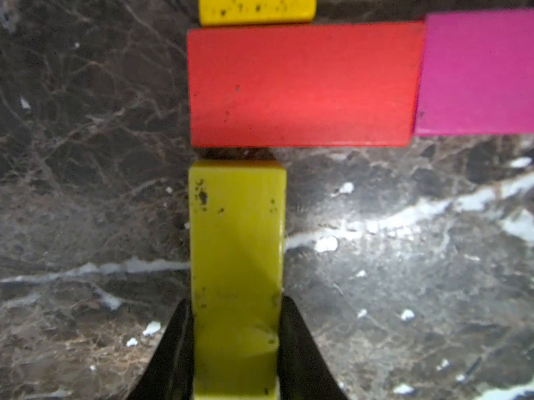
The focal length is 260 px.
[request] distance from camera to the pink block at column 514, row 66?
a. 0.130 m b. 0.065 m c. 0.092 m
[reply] b.
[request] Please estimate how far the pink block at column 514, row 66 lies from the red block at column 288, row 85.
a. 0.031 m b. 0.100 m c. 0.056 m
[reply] c.
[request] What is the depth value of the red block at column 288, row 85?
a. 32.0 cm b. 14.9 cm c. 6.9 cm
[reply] c.
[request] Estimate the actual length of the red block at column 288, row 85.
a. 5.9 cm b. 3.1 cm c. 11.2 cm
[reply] a.
